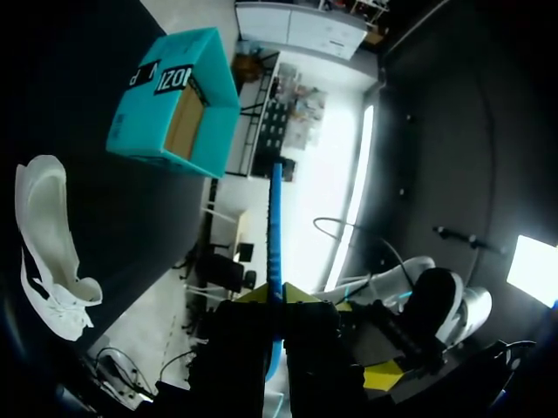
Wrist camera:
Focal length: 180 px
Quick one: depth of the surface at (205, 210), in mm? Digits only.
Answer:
2666
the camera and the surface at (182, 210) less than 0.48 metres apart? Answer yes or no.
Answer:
No.
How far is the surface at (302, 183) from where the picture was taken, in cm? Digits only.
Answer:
308.5
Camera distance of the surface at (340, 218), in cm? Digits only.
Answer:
327.9
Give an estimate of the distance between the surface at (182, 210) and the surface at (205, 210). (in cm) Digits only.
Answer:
215.4
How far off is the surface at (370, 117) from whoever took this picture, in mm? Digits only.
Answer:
2662
